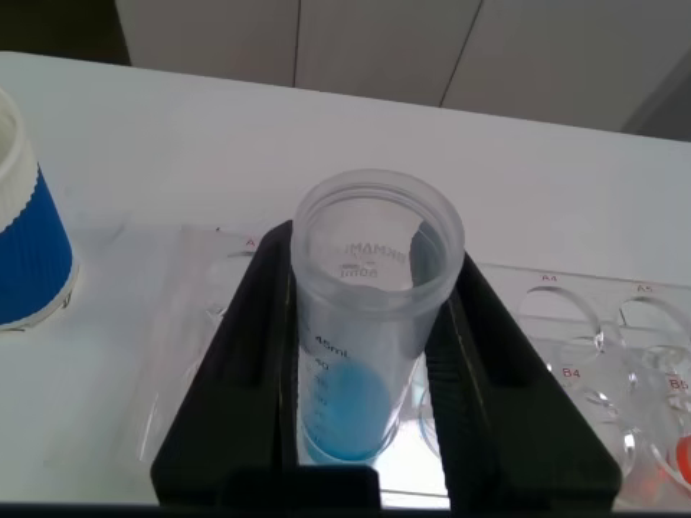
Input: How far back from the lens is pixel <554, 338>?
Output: Around 0.243m.
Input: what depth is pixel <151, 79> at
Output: Roughly 0.299m.
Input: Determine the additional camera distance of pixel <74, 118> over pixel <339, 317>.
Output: 0.180m, approximately.
